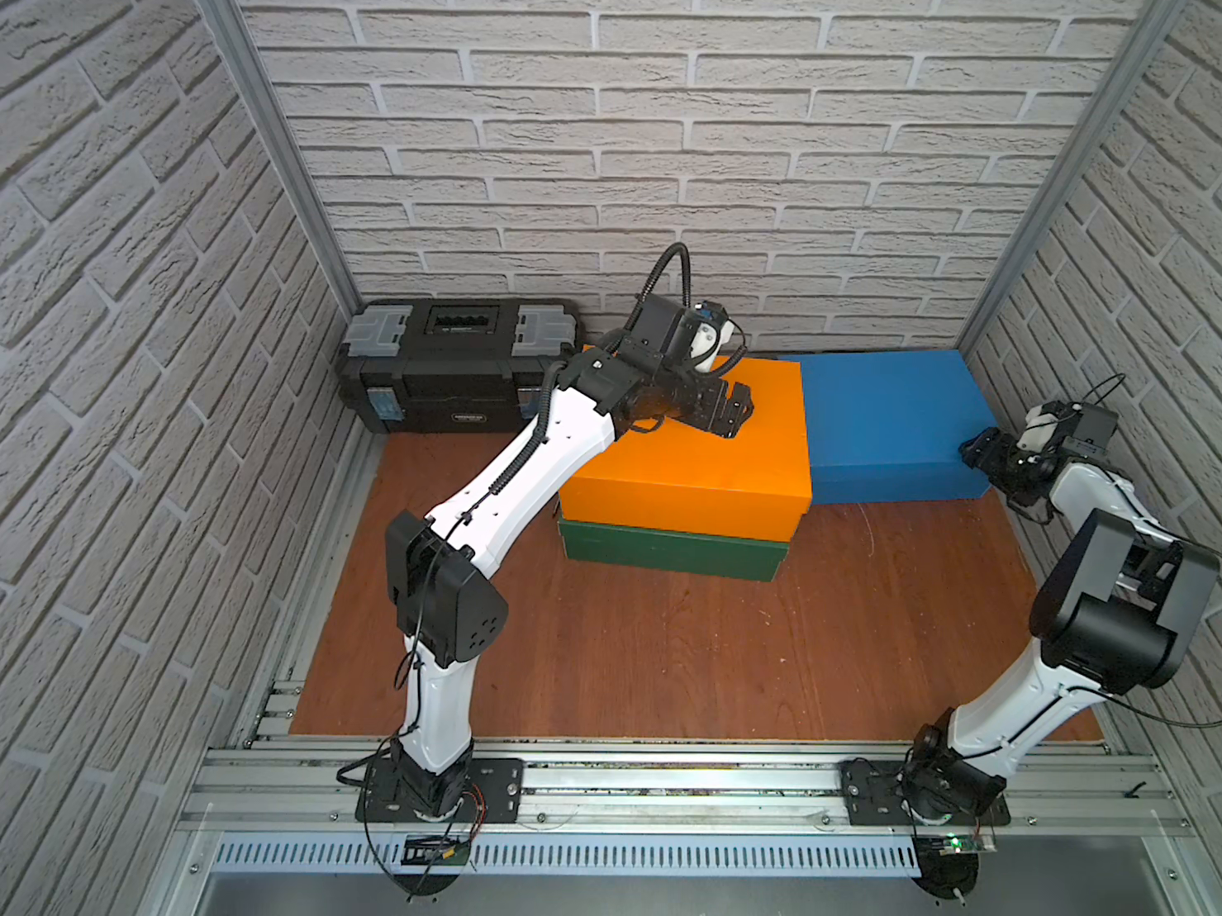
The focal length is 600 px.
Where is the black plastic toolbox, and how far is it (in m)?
(402, 365), 0.990 m
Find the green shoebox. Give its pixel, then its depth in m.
(592, 542), 0.896 m
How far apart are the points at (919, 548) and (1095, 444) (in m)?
0.318
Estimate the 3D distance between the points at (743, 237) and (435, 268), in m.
0.557
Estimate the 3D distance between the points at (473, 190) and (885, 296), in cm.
77.1
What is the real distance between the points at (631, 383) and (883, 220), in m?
0.697
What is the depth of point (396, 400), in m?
1.018
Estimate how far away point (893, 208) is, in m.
1.004
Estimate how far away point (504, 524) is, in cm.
49.8
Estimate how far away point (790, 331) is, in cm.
121.0
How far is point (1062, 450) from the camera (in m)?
0.706
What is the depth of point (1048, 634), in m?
0.514
